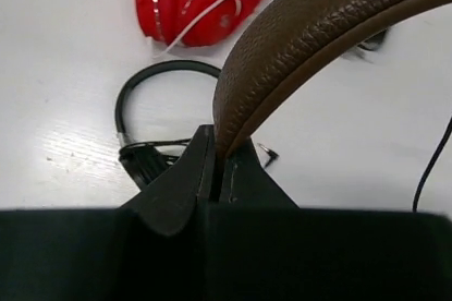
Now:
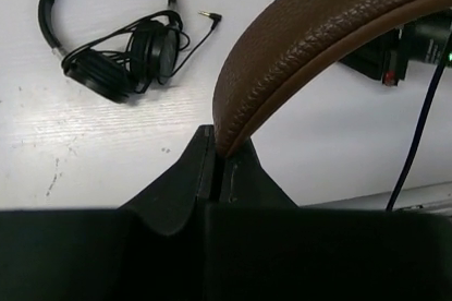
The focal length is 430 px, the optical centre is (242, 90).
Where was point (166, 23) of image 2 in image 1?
hidden
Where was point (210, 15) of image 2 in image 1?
[268, 152]
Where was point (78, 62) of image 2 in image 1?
[137, 156]
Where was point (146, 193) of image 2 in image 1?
on the gripper
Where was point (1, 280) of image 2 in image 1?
on the gripper
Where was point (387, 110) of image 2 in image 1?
out of view
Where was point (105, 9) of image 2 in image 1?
[176, 110]
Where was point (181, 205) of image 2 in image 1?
on the gripper
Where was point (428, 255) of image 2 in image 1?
on the gripper
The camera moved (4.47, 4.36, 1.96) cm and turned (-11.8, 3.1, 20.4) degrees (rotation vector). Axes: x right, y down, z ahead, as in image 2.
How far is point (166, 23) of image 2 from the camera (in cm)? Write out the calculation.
Match in image 1: hidden, so can't triangulate
Depth ≈ 46.1 cm
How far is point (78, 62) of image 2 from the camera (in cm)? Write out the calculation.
Match in image 1: (137, 156)
Lens distortion: small
With the camera's turn undone = (137, 156) rotated by (11.8, -3.1, -20.4) degrees = (129, 105)
Parallax in x = 129 - 78 = 51 px
Pixels from centre = 129 - 242 = -113 px
Depth = (focal length × move right - pixels from centre × move ahead) / parallax = (430 × 4.47 - (-113) × 1.96) / 51 = (1922.1 - (-221.48)) / 51 = 2143.58 / 51 = 42.0 cm
